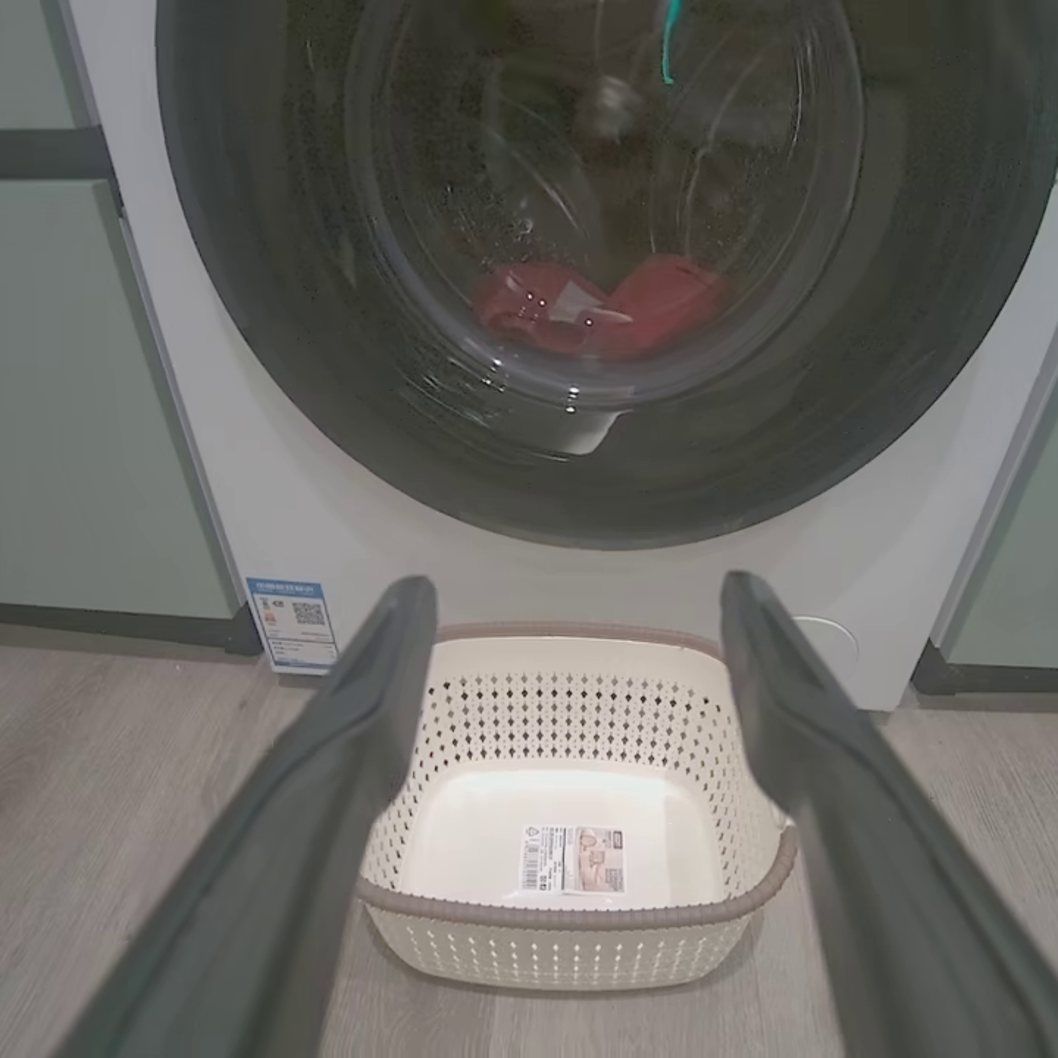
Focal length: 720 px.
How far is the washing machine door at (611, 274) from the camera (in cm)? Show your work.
True size ≈ 49.9 cm
Endpoints: (207, 274), (1020, 274)
Size in pixels = 1020 − 207 = 813 px
Distance from the camera = focal length × true size ÷ size in pixels = 720 × 49.9 ÷ 813 = 44.2 cm
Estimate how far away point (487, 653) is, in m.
0.62
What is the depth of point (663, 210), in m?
0.52
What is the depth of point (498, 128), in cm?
48.5
